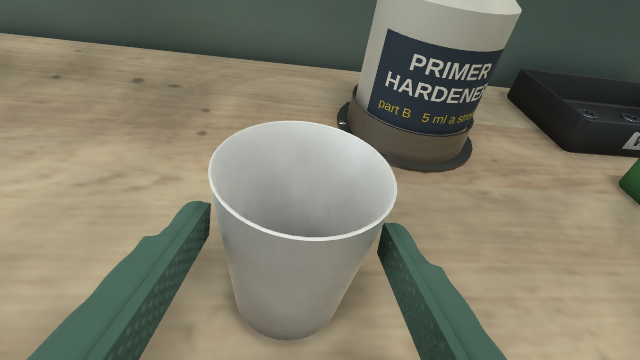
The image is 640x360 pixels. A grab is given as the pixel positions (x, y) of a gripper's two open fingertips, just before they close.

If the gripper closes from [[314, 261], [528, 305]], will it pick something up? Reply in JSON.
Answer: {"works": false, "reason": "slips"}

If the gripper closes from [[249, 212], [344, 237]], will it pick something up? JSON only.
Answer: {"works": false, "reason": "too_narrow"}

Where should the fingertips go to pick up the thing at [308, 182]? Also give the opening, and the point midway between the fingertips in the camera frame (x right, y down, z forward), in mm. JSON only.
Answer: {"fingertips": [[197, 206], [395, 235]], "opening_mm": 90, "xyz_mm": [-10, 18, 156]}

